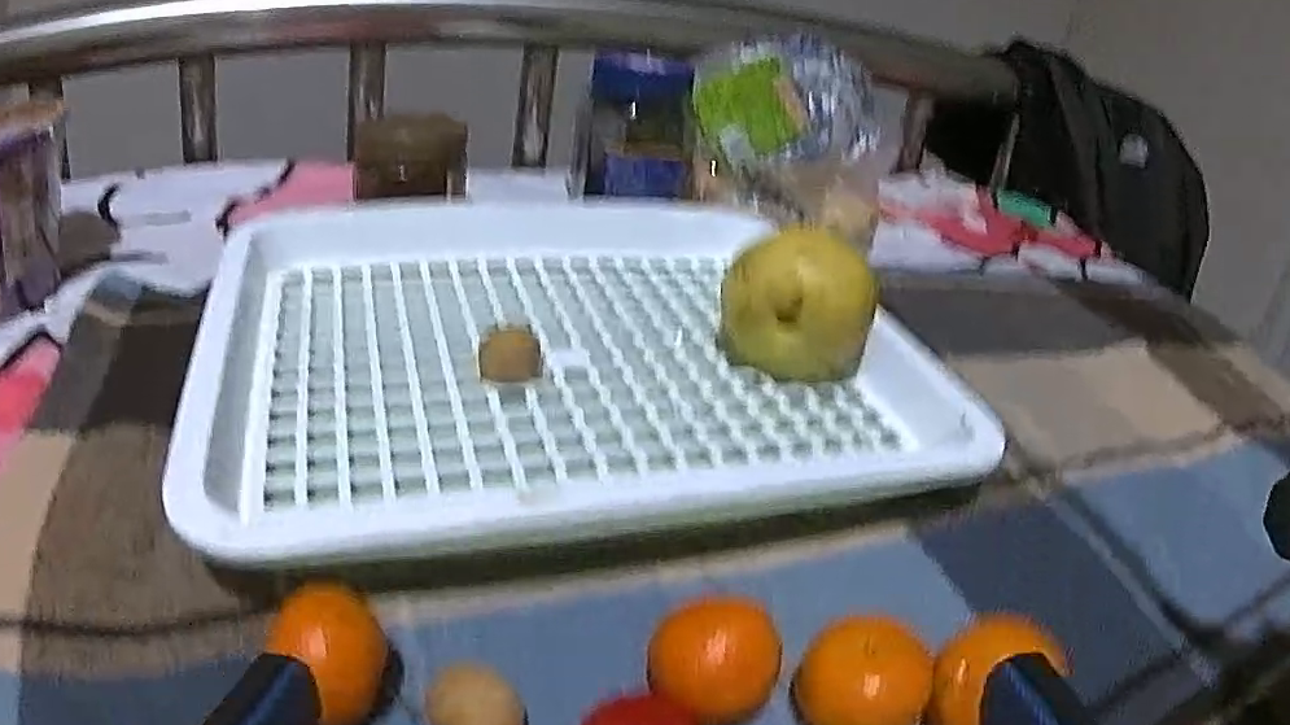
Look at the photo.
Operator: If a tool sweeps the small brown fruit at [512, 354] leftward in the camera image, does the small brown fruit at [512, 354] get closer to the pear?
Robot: No
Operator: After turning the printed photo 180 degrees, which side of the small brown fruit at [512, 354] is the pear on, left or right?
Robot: Left
